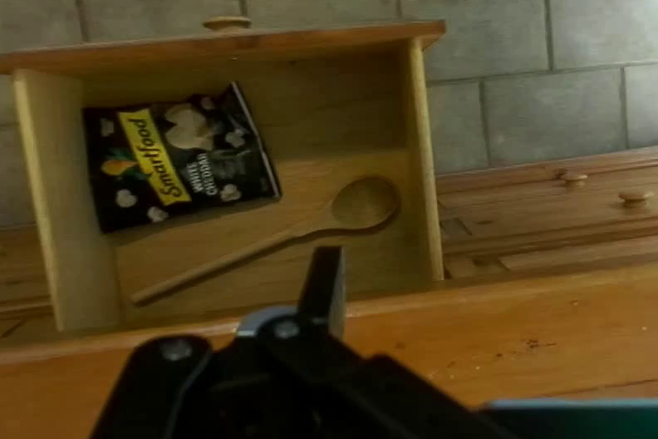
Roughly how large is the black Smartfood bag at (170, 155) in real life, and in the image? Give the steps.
True size ≈ 16.4 cm
Opposite edges: (88, 171), (260, 139)
Size in the image = sqrt((260 - 88)^2 + (171 - 139)^2) = 175 px
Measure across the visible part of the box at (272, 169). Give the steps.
True size ≈ 33.8 cm
Opposite edges: (32, 192), (431, 155)
Size in the image = sqrt((431 - 32)^2 + (192 - 155)^2) = 401 px
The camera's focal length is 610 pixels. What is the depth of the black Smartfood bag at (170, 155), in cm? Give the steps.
Distance from the camera = focal length * true size / size in the image = 610 * 16.4 / 175 = 57.2 cm
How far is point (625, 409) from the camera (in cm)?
9.6
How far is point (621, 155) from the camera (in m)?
1.193
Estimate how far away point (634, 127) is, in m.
1.281
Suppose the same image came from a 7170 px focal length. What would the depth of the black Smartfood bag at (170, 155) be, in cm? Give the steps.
Distance from the camera = focal length * true size / size in the image = 7170 * 16.4 / 175 = 671.9 cm
